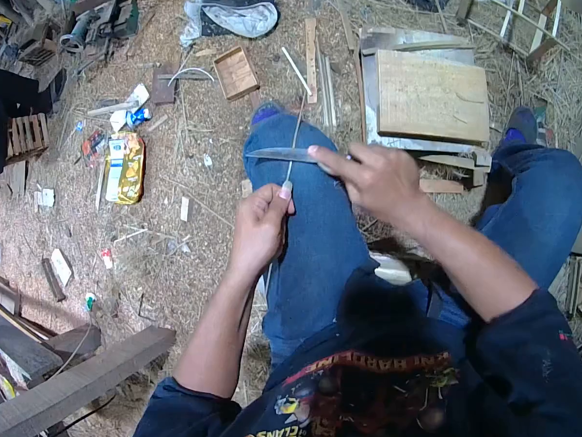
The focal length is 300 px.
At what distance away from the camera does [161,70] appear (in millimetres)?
952

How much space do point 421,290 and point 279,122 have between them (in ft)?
1.232

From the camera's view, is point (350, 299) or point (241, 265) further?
point (350, 299)

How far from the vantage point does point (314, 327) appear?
449mm

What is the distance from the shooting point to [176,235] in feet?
3.297

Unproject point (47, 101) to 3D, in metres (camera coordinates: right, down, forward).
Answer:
(-1.301, -0.613, 1.112)

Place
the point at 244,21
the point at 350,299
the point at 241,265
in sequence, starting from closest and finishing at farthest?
1. the point at 241,265
2. the point at 350,299
3. the point at 244,21

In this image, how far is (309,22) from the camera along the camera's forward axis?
835mm

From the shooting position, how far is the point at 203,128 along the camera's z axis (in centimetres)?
94.6

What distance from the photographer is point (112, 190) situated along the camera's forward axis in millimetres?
1047

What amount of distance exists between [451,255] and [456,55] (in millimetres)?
577

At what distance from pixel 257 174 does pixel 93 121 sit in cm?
110.9

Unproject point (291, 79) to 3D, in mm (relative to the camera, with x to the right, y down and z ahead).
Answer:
(6, -445, 887)

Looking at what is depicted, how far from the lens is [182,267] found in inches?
39.43

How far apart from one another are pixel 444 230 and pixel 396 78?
0.409 m

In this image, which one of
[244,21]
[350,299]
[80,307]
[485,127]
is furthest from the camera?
[80,307]

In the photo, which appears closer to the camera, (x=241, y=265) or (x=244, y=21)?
(x=241, y=265)

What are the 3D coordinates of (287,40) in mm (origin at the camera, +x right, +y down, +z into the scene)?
(-8, -591, 871)

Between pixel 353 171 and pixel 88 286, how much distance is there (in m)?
1.340

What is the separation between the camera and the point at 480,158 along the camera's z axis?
1.894 ft

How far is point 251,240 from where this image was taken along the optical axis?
35.5 centimetres

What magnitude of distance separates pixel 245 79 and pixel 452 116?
2.112ft
